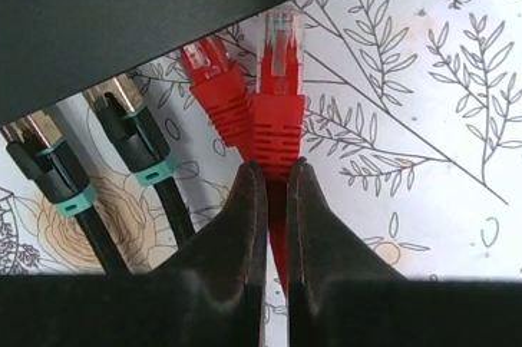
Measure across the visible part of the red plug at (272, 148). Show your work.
True span ≈ 1.1 cm
Endpoints: (255, 147), (299, 151)
Span in the image = √((299 − 255)² + (151 − 147)²) = 44 px
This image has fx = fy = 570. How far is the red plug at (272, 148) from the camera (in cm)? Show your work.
Depth = focal length × true span ÷ span in the image = 570 × 1.1 ÷ 44 = 14.2 cm
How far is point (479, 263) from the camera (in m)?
0.18
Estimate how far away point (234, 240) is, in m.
0.09
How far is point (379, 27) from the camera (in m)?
0.16
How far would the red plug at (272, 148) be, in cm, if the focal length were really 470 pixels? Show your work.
Depth = focal length × true span ÷ span in the image = 470 × 1.1 ÷ 44 = 11.8 cm
